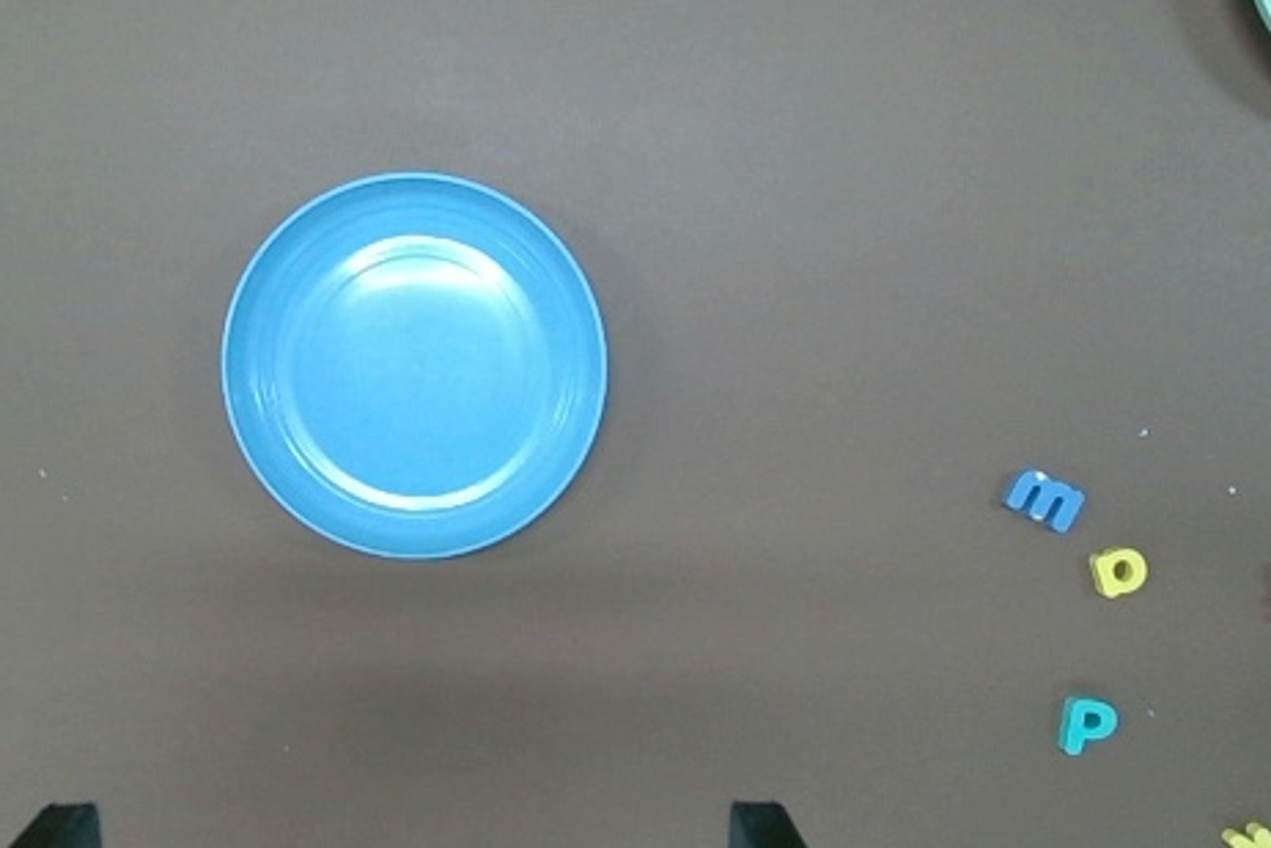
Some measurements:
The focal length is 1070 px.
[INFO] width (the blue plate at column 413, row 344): 19.7 centimeters
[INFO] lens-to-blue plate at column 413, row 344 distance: 56.1 centimeters
